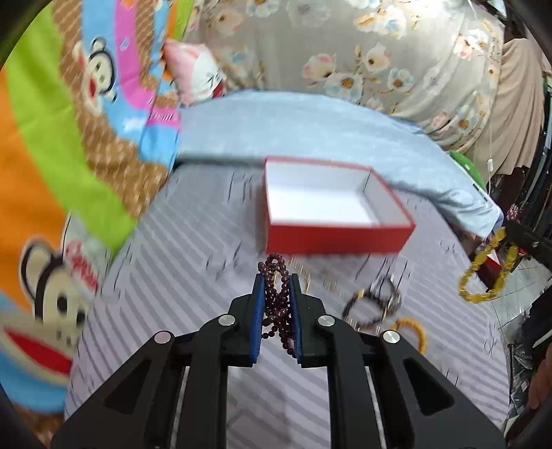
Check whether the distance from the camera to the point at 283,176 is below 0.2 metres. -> Nope
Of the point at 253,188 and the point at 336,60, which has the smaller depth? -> The point at 253,188
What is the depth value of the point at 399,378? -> Roughly 0.041 metres
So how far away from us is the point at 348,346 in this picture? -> Roughly 0.062 metres
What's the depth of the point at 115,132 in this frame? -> Roughly 0.333 metres
